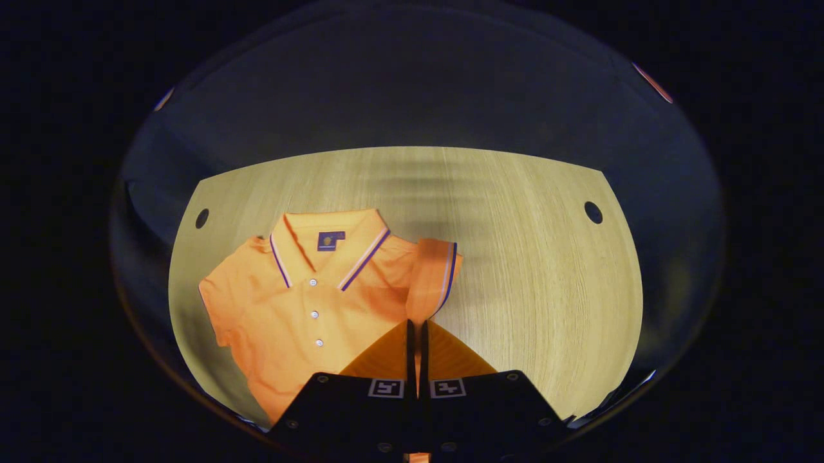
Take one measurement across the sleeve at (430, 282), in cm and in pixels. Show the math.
Physical span: about 3.4 cm
Endpoints: (410, 278), (452, 288)
Apparent span = sqrt((452 - 410)^2 + (288 - 278)^2) = 43 px
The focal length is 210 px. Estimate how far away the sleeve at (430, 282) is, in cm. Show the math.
Depth = focal length * physical span / apparent span = 210 * 3.4 / 43 = 16.6 cm
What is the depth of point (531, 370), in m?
0.200
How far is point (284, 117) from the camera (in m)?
0.236
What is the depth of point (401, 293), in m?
0.250
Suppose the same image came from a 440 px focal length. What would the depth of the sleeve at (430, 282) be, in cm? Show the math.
Depth = focal length * physical span / apparent span = 440 * 3.4 / 43 = 34.8 cm
